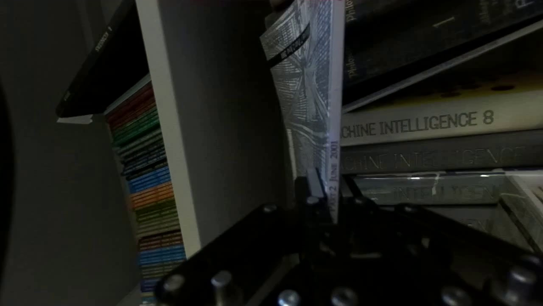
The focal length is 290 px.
**Tell me the distance between the camera and the point at (411, 113). (in m) Digits only.**
0.331

**Is the point at (44, 188) less than 0.9 m out from the lens? Reply YES or NO.**
YES

**Figure out whether the point at (208, 164) or the point at (24, 180) is nearer the camera.**
point at (208, 164)

**From the camera, how far is the point at (194, 132) in m? Digits only.**
0.301

**How long would a straight line from the point at (44, 188) to the point at (24, 180) be in m? Digits only.**
0.037

